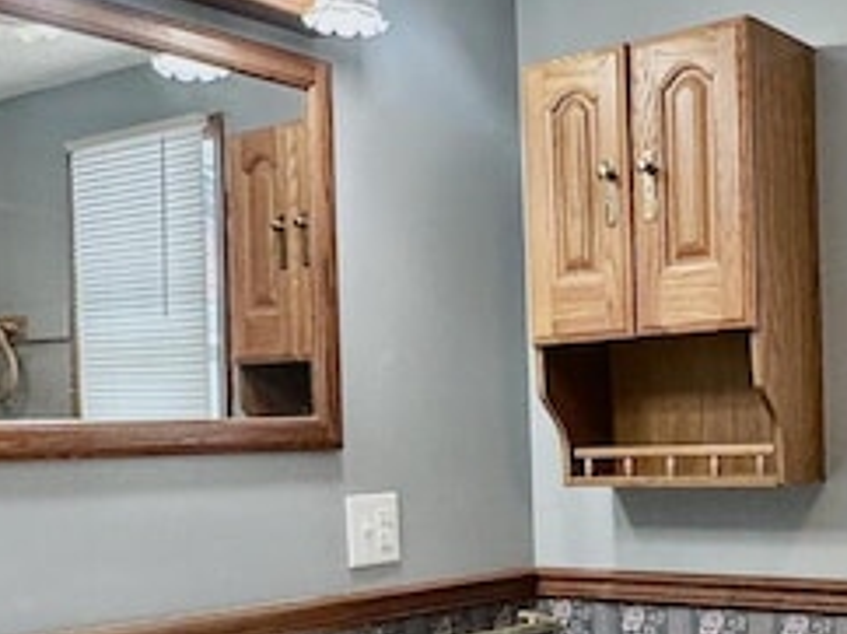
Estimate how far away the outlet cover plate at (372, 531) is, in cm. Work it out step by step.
Edge pixels: (372, 492), (372, 569)
True size ≈ 13.9 cm
Size in pixels = 569 - 492 = 77 px
Focal length ≈ 1330 px
Depth = focal length · true size / size in pixels = 1330 · 13.9 / 77 = 240.1 cm
